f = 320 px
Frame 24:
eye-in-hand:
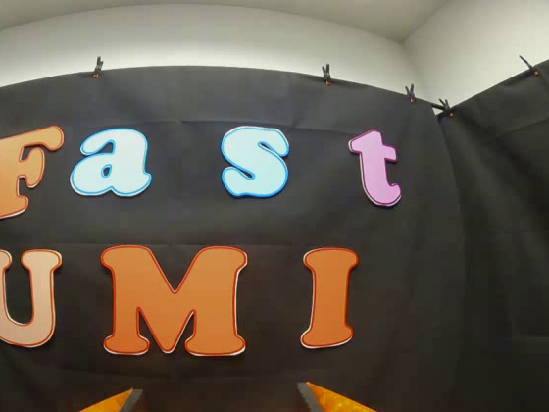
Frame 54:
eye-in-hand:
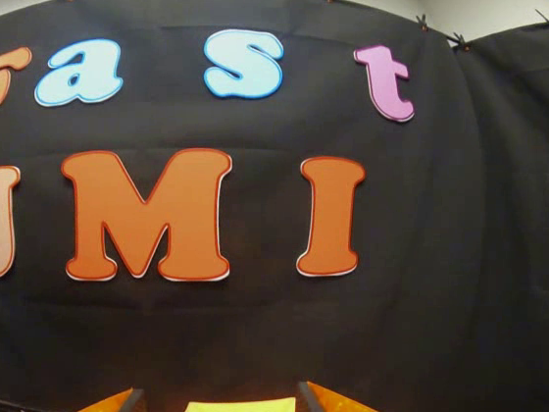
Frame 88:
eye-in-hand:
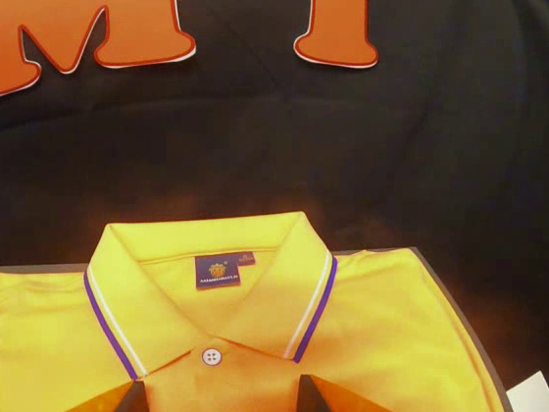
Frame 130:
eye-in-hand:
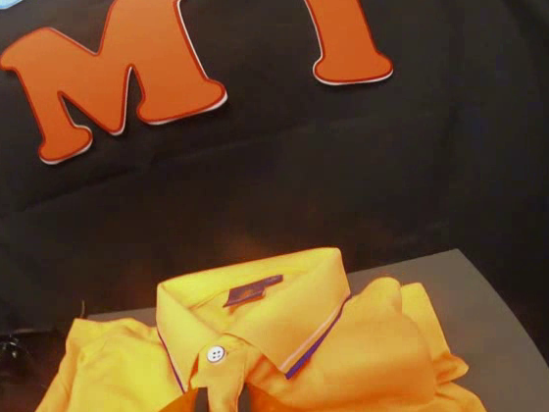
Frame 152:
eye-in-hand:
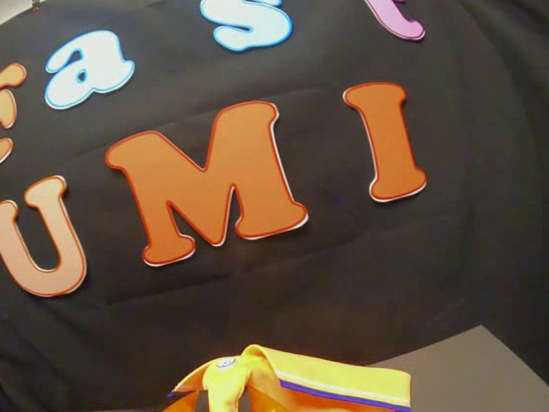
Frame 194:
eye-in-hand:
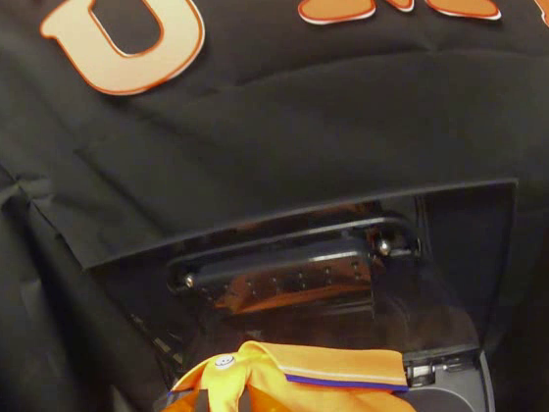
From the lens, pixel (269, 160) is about 579 millimetres away.
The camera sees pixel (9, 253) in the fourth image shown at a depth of 566 millimetres.
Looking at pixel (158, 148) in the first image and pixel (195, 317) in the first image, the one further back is pixel (158, 148) in the first image.
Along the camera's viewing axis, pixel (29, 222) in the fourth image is 548 millimetres out.
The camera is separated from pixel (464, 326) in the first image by 986 millimetres.
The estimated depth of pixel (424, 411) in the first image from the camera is 830 millimetres.
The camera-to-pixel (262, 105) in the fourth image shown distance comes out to 550 millimetres.
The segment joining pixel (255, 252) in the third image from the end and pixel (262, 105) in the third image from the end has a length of 350 millimetres.
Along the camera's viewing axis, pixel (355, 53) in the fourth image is 530 millimetres out.
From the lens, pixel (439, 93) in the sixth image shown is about 457 millimetres away.
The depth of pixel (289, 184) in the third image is 639 millimetres.
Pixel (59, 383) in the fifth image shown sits 645 millimetres from the camera.
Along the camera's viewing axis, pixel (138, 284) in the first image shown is 730 millimetres out.
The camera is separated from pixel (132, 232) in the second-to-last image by 645 millimetres.
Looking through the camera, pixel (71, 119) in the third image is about 449 millimetres away.
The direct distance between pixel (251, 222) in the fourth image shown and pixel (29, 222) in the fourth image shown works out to 503 millimetres.
